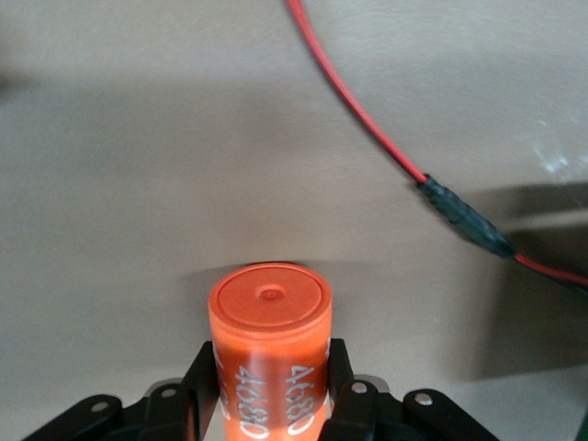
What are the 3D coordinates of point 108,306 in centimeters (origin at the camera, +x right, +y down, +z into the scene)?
(-8.2, 3.6, 15.5)

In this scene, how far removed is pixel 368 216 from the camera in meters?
0.152

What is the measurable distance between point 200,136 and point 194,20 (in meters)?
0.038

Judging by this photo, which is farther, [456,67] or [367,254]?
[367,254]

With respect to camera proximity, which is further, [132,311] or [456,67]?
[132,311]

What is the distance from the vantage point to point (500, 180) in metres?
0.153

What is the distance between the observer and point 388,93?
0.434 feet

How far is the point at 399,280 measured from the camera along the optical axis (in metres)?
0.168

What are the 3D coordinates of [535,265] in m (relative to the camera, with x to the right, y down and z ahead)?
(0.115, 0.020, 0.171)

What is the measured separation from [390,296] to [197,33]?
0.446 ft

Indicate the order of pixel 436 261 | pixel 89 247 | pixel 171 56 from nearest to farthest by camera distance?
pixel 171 56
pixel 89 247
pixel 436 261

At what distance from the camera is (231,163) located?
136 millimetres

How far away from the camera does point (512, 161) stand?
150 mm

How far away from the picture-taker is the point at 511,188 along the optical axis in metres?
0.155

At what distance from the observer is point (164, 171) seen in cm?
13.4

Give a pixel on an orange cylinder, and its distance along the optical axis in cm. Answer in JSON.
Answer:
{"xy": [268, 348], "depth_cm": 11.9}

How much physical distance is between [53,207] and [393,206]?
0.135m

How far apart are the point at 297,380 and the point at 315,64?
0.112 meters
